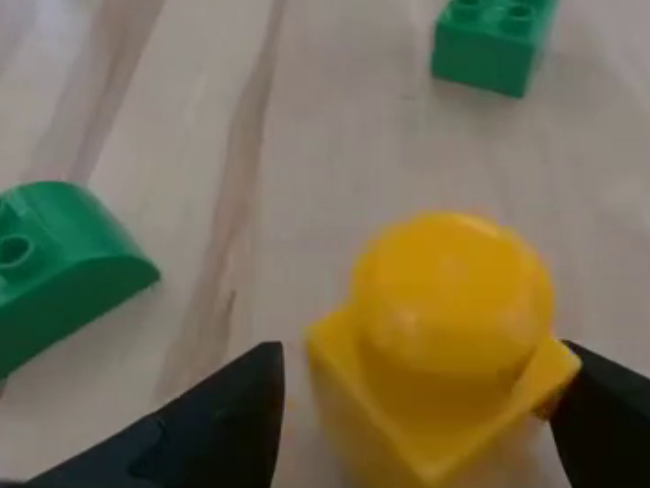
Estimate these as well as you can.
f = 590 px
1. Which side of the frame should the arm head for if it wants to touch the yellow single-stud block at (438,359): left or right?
right
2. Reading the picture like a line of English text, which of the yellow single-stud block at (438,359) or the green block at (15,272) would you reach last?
the yellow single-stud block
